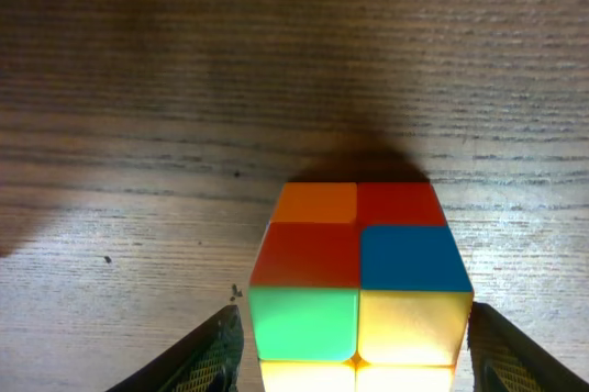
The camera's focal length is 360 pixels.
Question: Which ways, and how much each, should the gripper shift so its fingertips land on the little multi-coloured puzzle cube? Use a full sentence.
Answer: In the tool frame, the little multi-coloured puzzle cube is offset from the fingertips by 0.4 cm right, 1.8 cm up and 0.8 cm back.

